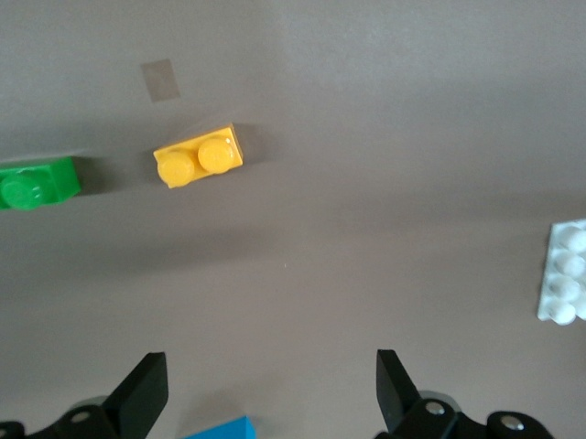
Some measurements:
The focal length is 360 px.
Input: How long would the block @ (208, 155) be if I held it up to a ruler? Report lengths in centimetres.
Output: 6.4
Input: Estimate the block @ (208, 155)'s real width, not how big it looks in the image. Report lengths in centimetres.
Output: 3.1
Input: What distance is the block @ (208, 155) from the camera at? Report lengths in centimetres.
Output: 26.7
